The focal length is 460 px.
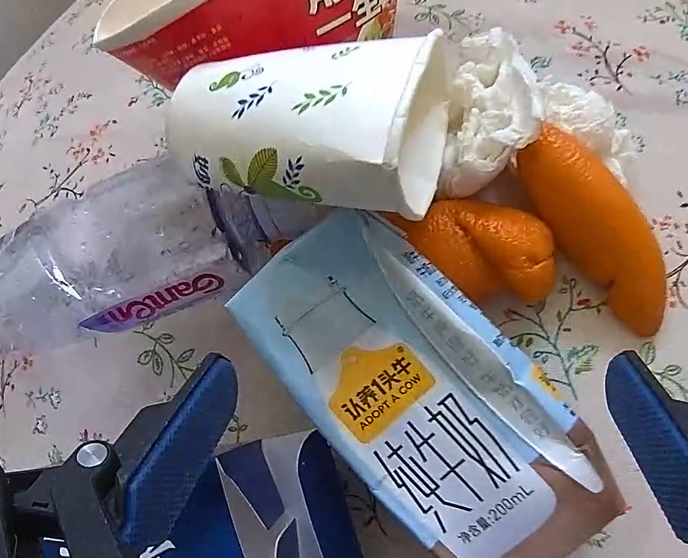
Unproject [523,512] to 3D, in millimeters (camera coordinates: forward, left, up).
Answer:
(109, -46, -66)

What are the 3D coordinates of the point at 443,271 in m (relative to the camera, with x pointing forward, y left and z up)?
(0.152, -0.033, 0.002)

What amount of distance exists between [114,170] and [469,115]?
0.19m

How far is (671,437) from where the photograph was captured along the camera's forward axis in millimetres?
68

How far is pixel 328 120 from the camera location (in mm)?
105

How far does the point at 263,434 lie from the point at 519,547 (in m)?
0.10

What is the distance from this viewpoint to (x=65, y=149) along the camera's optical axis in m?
0.24

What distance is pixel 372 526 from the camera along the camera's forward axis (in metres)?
0.15

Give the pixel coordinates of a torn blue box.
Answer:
(230, 551)

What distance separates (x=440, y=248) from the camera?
15.2cm

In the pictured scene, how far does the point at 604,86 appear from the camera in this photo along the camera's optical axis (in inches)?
7.27

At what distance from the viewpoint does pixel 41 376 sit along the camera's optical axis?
0.646 ft

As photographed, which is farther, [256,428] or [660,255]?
[256,428]

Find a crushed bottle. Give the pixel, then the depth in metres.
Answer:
[103, 260], 0.152 metres

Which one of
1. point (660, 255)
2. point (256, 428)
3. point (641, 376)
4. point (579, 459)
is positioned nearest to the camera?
point (641, 376)

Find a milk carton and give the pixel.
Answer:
[462, 417]

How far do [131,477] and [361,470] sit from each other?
6.6 cm

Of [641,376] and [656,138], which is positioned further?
[656,138]

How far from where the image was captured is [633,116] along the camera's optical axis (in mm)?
178
